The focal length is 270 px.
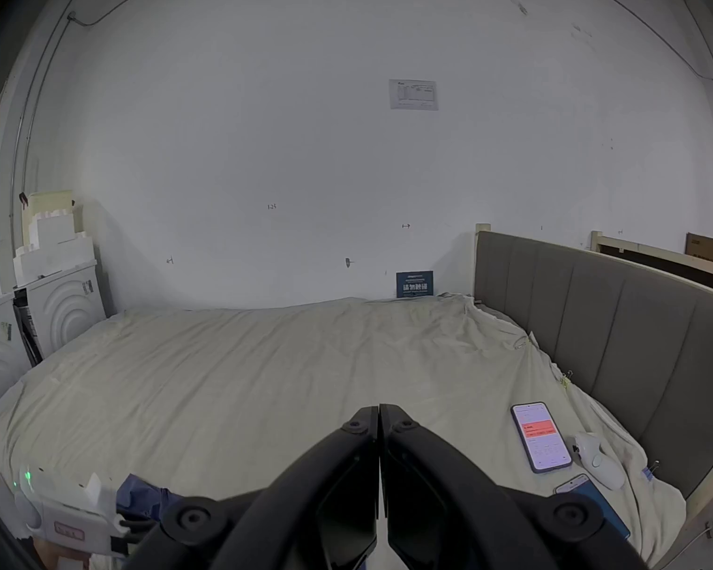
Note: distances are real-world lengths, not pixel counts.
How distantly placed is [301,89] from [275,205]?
0.57m

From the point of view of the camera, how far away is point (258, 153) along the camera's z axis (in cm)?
109.1

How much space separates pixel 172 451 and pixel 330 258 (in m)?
0.98

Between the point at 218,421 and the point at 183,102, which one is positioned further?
the point at 183,102

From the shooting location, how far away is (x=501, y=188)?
1104 mm

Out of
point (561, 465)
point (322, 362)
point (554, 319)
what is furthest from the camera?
point (322, 362)

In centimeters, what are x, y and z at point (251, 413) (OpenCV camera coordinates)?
(-23.2, 27.1, 50.4)

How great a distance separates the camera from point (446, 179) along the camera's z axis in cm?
110.8

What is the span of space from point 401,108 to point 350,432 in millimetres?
1289

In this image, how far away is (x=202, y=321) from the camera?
1046 mm

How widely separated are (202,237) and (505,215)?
149.8cm

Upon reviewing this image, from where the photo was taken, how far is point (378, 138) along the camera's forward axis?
1.07 meters

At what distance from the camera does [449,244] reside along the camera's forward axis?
1.18m

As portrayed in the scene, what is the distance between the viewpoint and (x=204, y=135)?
1.06m

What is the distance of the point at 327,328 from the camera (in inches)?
36.29

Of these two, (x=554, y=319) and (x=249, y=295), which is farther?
(x=249, y=295)

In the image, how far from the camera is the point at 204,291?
1257 millimetres

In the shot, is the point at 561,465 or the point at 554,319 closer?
the point at 561,465

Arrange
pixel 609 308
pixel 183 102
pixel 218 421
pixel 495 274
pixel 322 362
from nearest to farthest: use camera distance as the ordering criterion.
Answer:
pixel 609 308 < pixel 218 421 < pixel 322 362 < pixel 495 274 < pixel 183 102

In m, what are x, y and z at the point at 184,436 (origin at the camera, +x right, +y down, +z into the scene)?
(-0.363, 0.304, 0.419)

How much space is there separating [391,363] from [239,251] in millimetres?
927

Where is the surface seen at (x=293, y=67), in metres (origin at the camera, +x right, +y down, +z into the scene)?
(-0.326, -1.031, 0.975)

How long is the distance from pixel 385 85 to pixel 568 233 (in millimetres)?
1229
